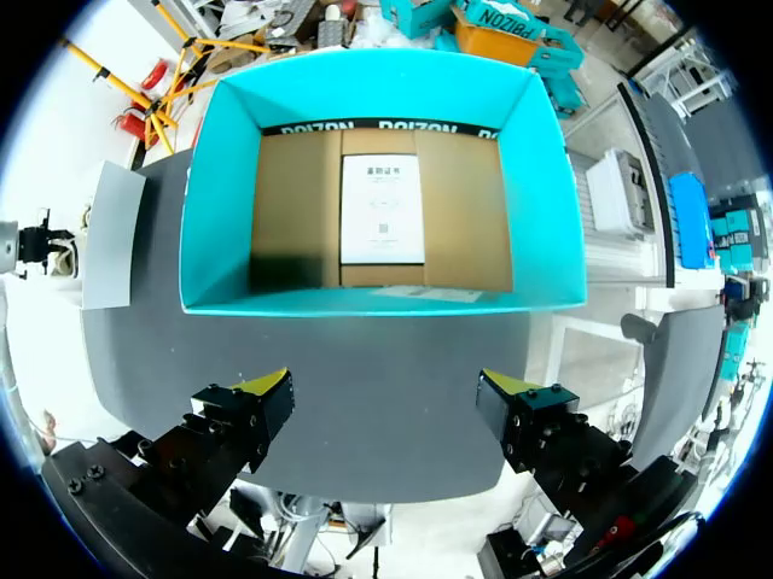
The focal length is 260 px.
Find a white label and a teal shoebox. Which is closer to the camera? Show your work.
White label: pixel (381, 211), depth ≈ 34.7 cm
Teal shoebox: pixel (219, 194), depth ≈ 24.8 cm
Comparison: 24.8 < 34.7
Answer: teal shoebox
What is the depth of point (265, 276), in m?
0.344
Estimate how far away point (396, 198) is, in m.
0.347
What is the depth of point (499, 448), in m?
0.357
